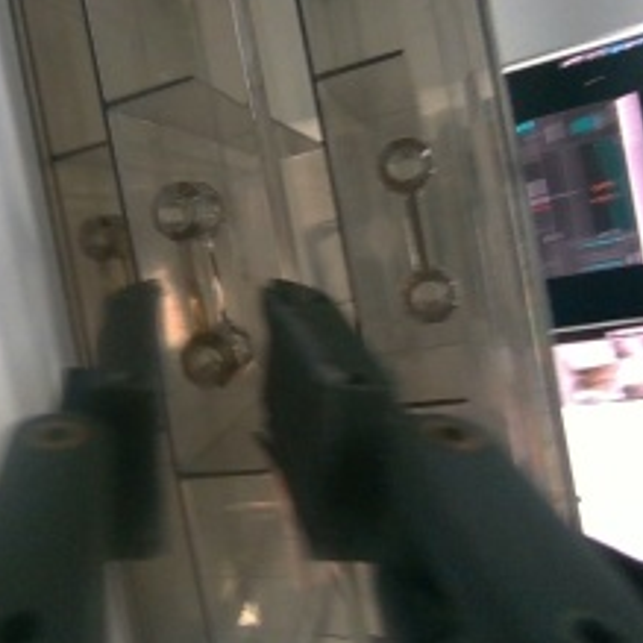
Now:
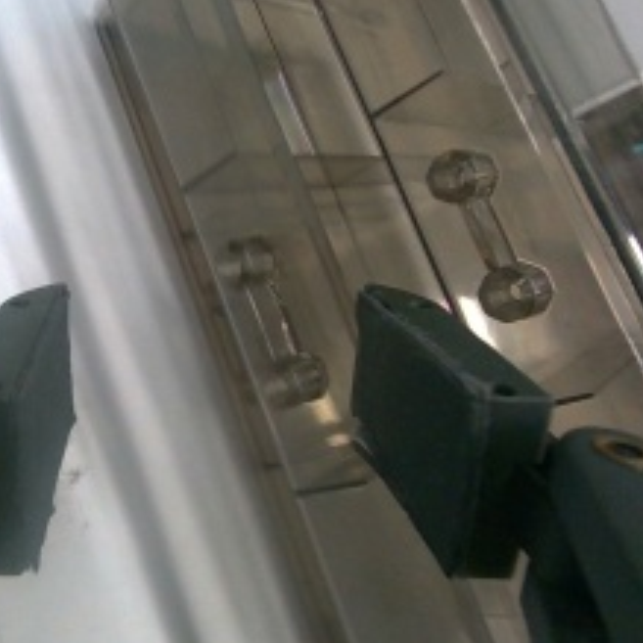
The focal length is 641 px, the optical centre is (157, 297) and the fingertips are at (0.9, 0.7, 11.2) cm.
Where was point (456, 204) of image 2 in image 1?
[402, 194]
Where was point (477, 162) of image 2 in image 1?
[432, 157]
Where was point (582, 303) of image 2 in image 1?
[490, 314]
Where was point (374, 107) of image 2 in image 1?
[321, 68]
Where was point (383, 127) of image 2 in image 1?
[325, 93]
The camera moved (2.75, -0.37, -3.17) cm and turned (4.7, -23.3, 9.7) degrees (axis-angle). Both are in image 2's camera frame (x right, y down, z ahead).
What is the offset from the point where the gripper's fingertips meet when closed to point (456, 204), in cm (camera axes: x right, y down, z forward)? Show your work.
In image 1: (402, 194)
Lens distortion: small
Without the rotation = (402, 194) rotated by (-4.7, 23.3, -9.7) degrees = (746, 149)
Disparity in x = 746 - 456 = 290 px
Pixels from centre = 746 - 157 = 589 px
Depth = (focal length × move right - pixels from centre × move ahead) / disparity = (641 × 2.75 - 589 × (-3.17)) / 290 = (1762.75 - (-1867.13)) / 290 = 3629.88 / 290 = 12.5 cm
Right of the camera = (x - centre x) × depth / focal length = (456 - 157) × 12.5 / 641 = 5.8 cm
Down from the camera = (y - centre y) × depth / focal length = (204 - 297) × 12.5 / 641 = -1.8 cm
Offset = (right, down, depth) - fingertips = (5.8, -1.8, 12.5) - (0.9, 0.7, 11.2) = (4.9, -2.5, 1.3) cm
Between the fingers? no
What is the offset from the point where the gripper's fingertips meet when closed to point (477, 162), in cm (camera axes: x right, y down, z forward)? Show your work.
In image 1: (432, 157)
Lens distortion: small
Without the rotation = (432, 157) rotated by (-4.7, 23.3, -9.7) degrees = (783, 93)
Disparity in x = 783 - 477 = 306 px
Pixels from centre = 783 - 157 = 626 px
Depth = (focal length × move right - pixels from centre × move ahead) / disparity = (641 × 2.75 - 626 × (-3.17)) / 306 = (1762.75 - (-1984.42)) / 306 = 3747.17 / 306 = 12.2 cm
Right of the camera = (x - centre x) × depth / focal length = (477 - 157) × 12.2 / 641 = 6.1 cm
Down from the camera = (y - centre y) × depth / focal length = (162 - 297) × 12.2 / 641 = -2.6 cm
Offset = (right, down, depth) - fingertips = (6.1, -2.6, 12.2) - (0.9, 0.7, 11.2) = (5.2, -3.3, 1.0) cm
Between the fingers? no
